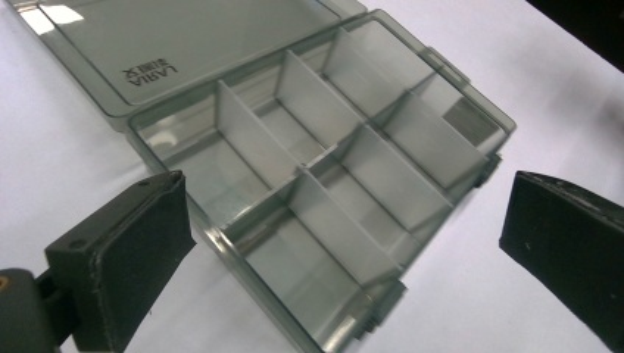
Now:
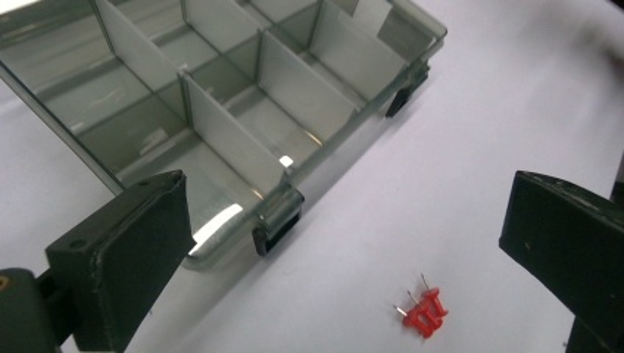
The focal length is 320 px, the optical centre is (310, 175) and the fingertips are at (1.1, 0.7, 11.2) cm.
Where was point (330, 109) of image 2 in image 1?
[414, 195]
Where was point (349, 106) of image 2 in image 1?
[441, 200]
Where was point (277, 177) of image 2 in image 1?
[381, 268]
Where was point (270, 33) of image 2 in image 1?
[369, 126]
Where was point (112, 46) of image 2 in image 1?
[217, 121]
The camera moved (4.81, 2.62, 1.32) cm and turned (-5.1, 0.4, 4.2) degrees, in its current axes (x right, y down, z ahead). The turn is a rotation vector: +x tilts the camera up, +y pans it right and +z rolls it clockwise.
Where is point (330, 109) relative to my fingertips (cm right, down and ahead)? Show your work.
In image 1: (414, 195)
Lens distortion: small
With the camera's turn undone = (414, 195) rotated by (5.1, -0.4, -4.2) degrees = (412, 159)
Parallax in x = 412 - 330 = 82 px
Pixels from centre = 412 - 310 = 102 px
Depth = (focal length * move right - pixels from centre * move ahead) / parallax = (320 * 4.81 - 102 * 1.32) / 82 = (1539.2 - 134.64) / 82 = 1404.56 / 82 = 17.1 cm
Right of the camera = (x - centre x) * depth / focal length = (330 - 310) * 17.1 / 320 = 1.1 cm
Down from the camera = (y - centre y) * depth / focal length = (109 - 175) * 17.1 / 320 = -3.5 cm
Offset = (right, down, depth) - fingertips = (1.1, -3.5, 17.1) - (1.1, 0.7, 11.2) = (0.0, -4.2, 5.9) cm
Between the fingers? no
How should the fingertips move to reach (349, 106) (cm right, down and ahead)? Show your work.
In image 1: (441, 200)
Lens distortion: small
With the camera's turn undone = (441, 200) rotated by (5.1, -0.4, -4.2) degrees = (439, 162)
Parallax in x = 439 - 349 = 90 px
Pixels from centre = 439 - 310 = 129 px
Depth = (focal length * move right - pixels from centre * move ahead) / parallax = (320 * 4.81 - 129 * 1.32) / 90 = (1539.2 - 170.28) / 90 = 1368.92 / 90 = 15.2 cm
Right of the camera = (x - centre x) * depth / focal length = (349 - 310) * 15.2 / 320 = 1.9 cm
Down from the camera = (y - centre y) * depth / focal length = (106 - 175) * 15.2 / 320 = -3.3 cm
Offset = (right, down, depth) - fingertips = (1.9, -3.3, 15.2) - (1.1, 0.7, 11.2) = (0.8, -4.0, 4.0) cm
Between the fingers? no
